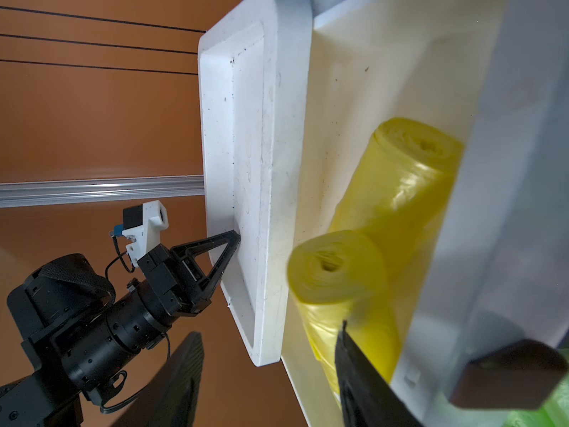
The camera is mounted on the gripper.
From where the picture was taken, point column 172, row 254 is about 10.3 inches away.
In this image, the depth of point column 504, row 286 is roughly 2.9 inches.
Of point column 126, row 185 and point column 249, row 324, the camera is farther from point column 126, row 185.
